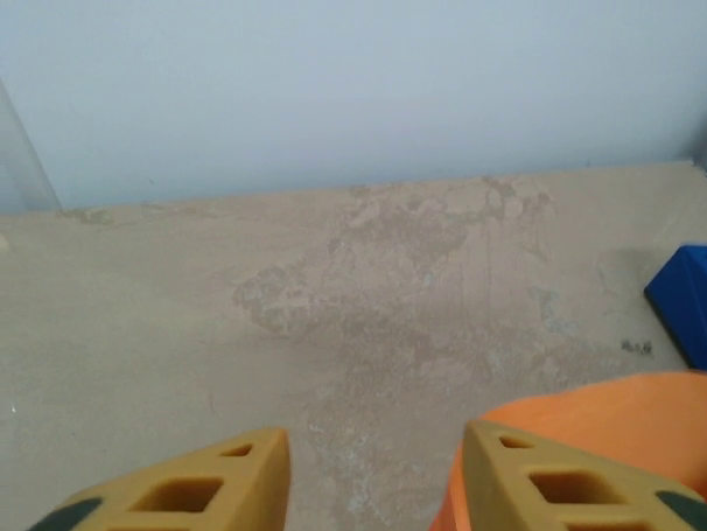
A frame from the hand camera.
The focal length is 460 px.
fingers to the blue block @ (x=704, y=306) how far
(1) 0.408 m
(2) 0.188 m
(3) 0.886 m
1
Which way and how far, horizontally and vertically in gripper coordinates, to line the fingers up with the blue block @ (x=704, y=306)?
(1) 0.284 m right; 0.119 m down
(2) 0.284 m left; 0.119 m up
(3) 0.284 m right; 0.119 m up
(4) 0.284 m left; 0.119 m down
1
